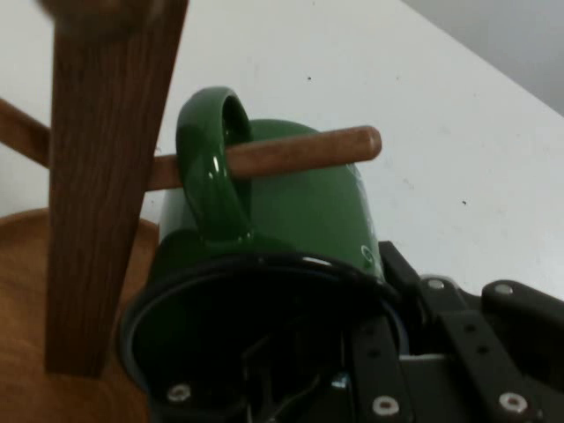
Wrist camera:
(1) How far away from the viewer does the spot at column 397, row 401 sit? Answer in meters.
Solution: About 0.095 m from the camera.
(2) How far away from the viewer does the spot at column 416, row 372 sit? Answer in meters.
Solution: About 0.112 m from the camera.
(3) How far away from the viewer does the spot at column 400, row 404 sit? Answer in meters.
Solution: About 0.094 m from the camera.
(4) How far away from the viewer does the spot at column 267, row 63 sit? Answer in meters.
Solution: About 0.415 m from the camera.
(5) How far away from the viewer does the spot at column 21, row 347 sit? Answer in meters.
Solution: About 0.226 m from the camera.
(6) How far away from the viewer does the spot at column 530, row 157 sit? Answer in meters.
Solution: About 0.460 m from the camera.
